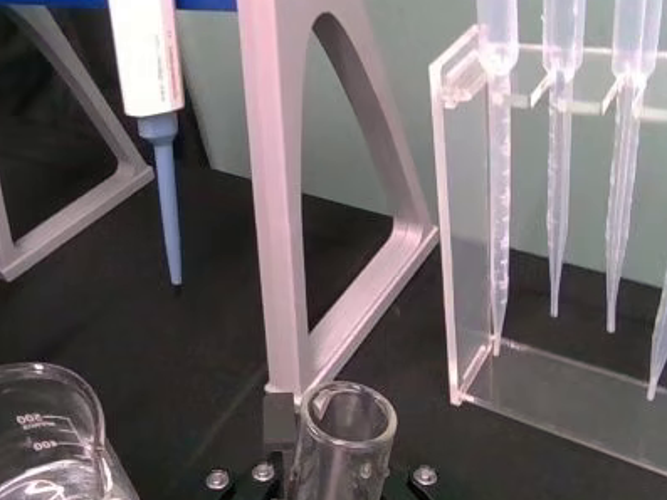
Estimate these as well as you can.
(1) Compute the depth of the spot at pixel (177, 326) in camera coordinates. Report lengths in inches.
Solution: 17.8 inches
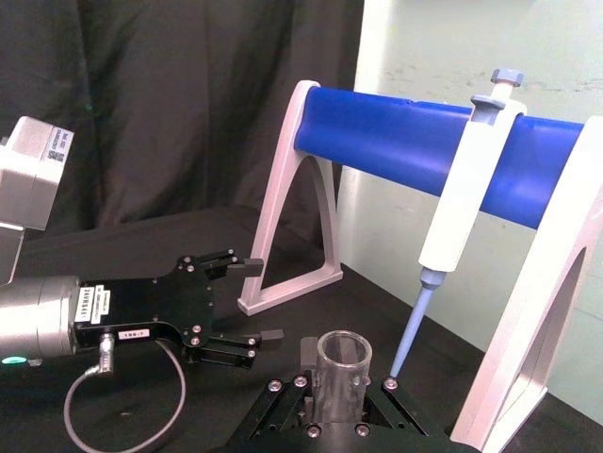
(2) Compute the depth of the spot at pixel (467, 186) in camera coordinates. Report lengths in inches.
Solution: 9.6 inches
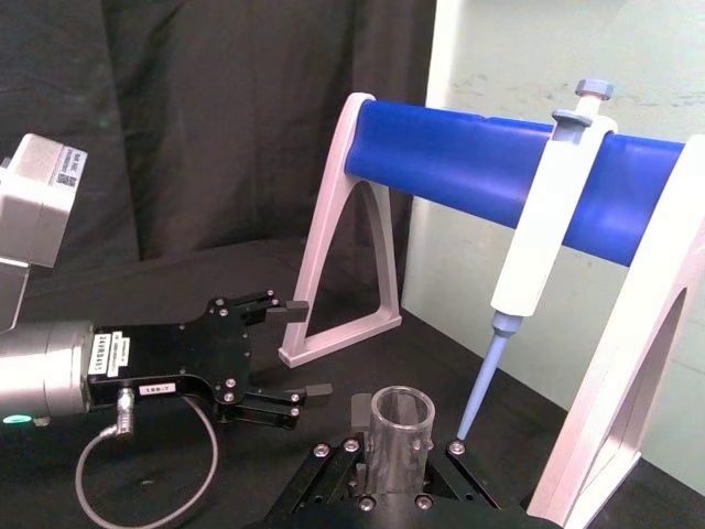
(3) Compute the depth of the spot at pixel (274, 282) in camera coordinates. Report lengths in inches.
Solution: 25.5 inches
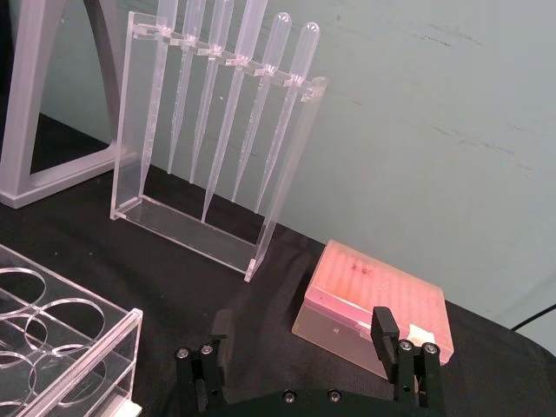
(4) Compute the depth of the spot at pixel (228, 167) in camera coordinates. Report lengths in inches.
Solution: 30.5 inches
